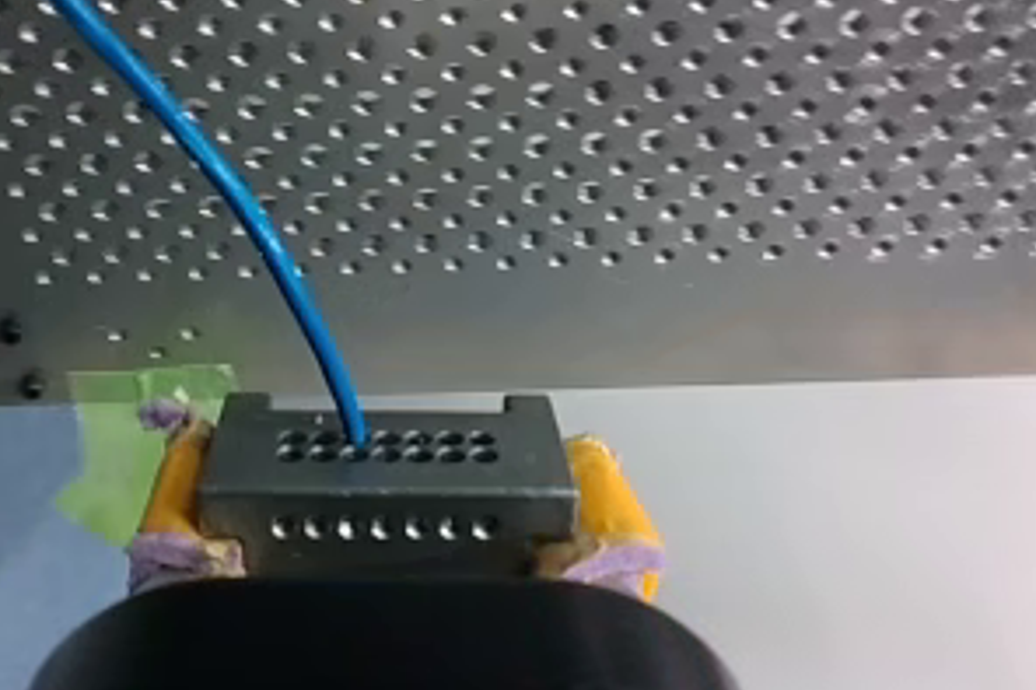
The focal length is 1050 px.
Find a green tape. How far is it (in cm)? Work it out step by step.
Position in the image: (106, 499)
Opposite edges: (64, 508), (163, 368)
Span in pixels = sqrt((163 - 64)**2 + (508 - 368)**2) = 171 px
Actual span ~ 7.0 cm
Depth = focal length * actual span / span in pixels = 1050 * 7.0 / 171 = 43.0 cm
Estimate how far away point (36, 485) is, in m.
0.58
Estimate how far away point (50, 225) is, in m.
0.40
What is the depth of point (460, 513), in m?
0.12
